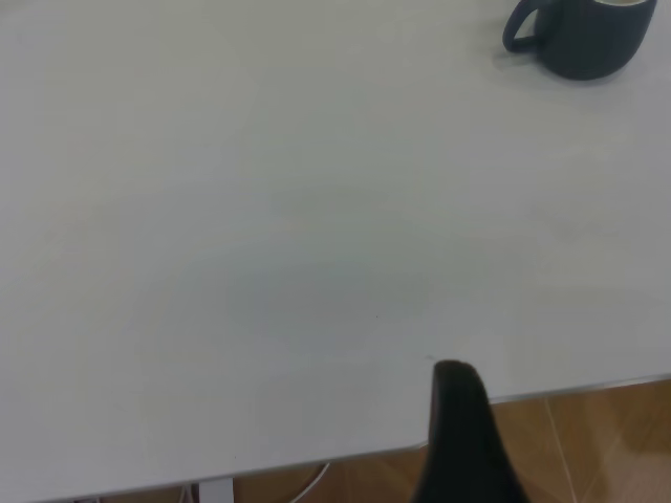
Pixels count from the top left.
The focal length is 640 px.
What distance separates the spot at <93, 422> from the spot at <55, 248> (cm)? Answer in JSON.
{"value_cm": 14.5}
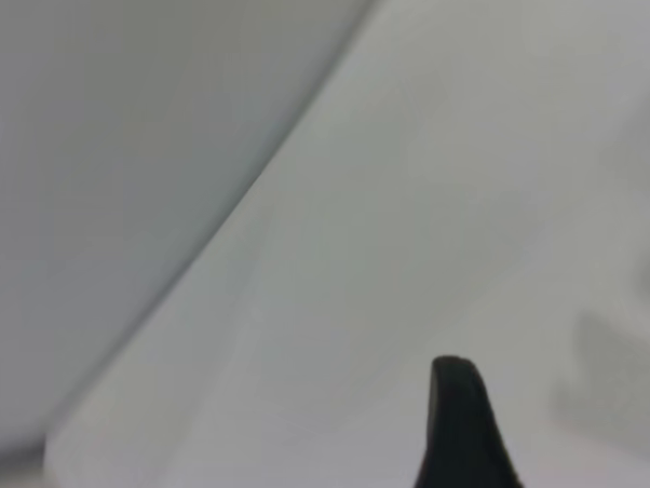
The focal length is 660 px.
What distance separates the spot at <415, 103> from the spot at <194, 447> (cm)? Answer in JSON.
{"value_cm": 30.4}
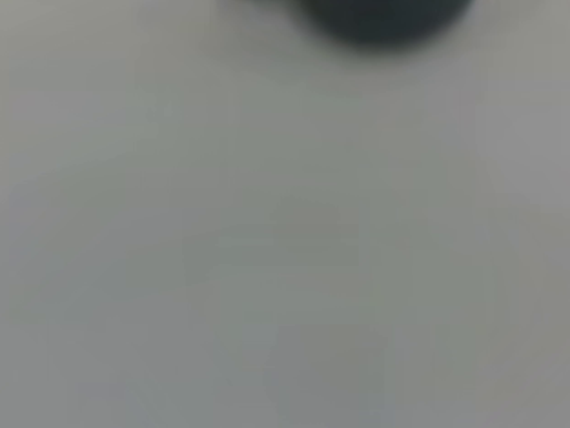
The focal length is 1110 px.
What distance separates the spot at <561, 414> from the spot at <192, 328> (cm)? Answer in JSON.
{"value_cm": 16.4}
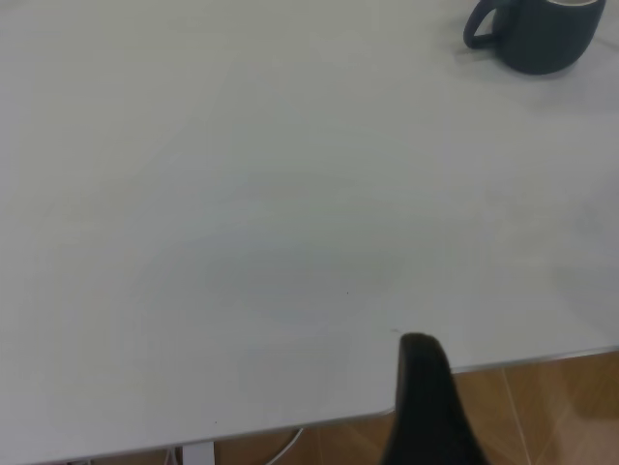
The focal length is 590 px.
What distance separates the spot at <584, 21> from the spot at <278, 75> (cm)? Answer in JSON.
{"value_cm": 27.5}
